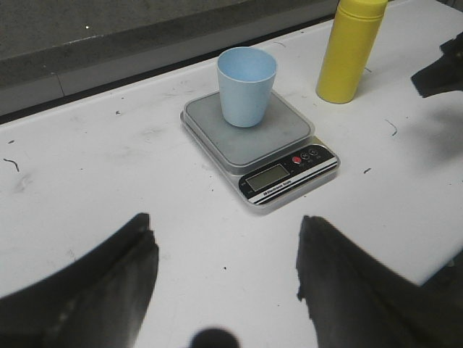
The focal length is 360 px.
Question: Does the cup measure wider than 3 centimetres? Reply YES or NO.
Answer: YES.

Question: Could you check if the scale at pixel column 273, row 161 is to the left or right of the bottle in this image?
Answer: Left.

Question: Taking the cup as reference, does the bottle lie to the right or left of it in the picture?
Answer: Right.

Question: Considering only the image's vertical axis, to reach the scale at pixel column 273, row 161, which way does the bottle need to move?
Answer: Down.

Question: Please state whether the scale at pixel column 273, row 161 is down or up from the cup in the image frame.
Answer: Down.

